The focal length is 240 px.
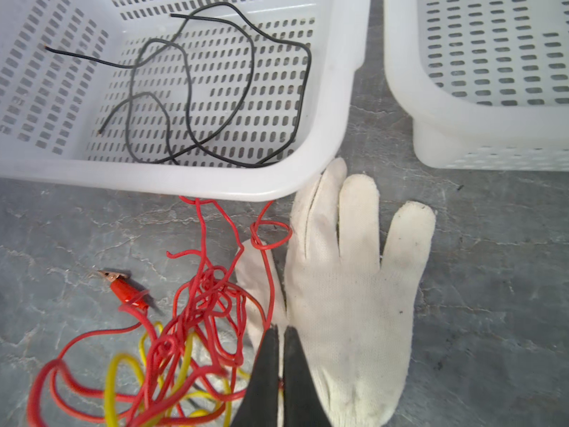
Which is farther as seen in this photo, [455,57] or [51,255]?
[51,255]

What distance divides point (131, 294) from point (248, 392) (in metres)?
0.199

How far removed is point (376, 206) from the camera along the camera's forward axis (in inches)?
7.20

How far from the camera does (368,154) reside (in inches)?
7.90

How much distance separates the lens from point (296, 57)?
0.772ft

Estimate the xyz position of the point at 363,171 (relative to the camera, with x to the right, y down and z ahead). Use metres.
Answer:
(0.065, -0.033, 0.198)

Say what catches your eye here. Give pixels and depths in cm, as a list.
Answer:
- white glove (351, 288): 16.9 cm

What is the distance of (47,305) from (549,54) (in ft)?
1.590

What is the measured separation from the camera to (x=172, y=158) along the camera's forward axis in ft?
0.757

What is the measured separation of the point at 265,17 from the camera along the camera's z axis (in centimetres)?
25.4

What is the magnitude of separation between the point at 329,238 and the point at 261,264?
57 millimetres

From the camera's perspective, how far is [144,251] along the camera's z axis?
0.742 feet

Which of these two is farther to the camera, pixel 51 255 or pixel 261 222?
pixel 51 255

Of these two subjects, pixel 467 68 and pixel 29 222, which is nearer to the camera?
pixel 467 68

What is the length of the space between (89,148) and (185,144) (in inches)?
5.18

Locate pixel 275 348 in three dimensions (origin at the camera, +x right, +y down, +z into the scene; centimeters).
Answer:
(-0.3, 4.1, 7.9)

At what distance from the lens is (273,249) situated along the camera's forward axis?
198 mm

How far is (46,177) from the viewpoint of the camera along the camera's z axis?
0.424 ft
